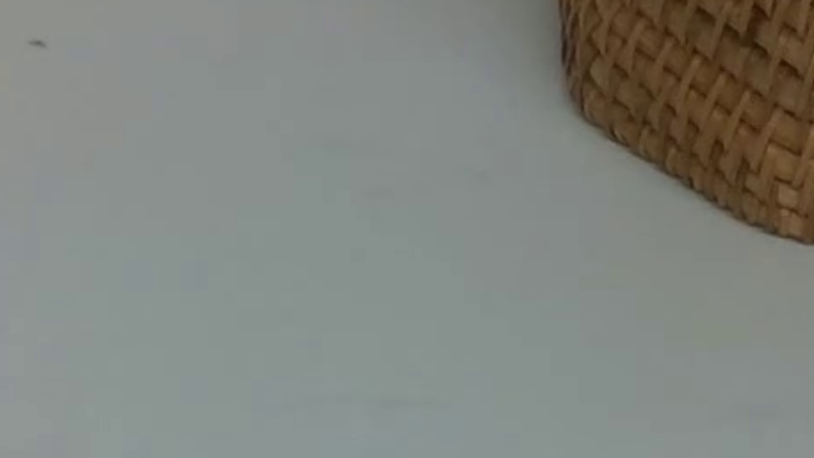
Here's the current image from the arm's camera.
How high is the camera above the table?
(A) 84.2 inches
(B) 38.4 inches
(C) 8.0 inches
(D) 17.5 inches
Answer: C
